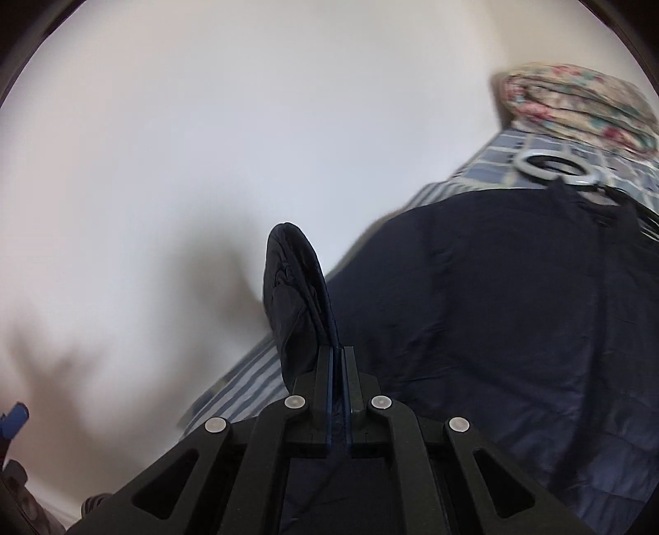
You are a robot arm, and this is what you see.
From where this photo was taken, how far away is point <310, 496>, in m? 0.181m
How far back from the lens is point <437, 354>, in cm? 23.5cm
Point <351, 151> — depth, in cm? 37.9cm
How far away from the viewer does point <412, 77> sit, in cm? 38.6cm
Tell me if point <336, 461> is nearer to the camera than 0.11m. No
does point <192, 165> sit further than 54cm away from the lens No
